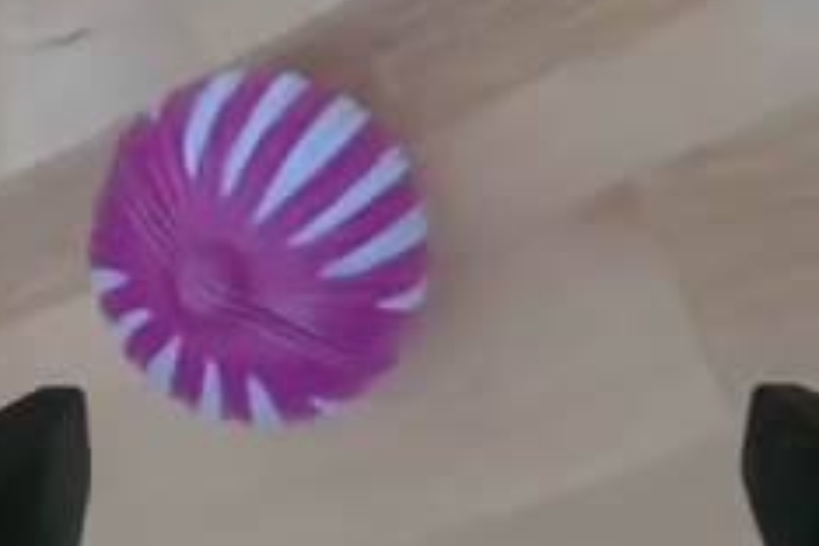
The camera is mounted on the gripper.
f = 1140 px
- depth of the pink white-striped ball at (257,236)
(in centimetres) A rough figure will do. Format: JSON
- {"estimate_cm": 16}
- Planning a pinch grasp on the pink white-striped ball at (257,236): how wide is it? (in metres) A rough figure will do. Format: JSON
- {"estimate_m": 0.05}
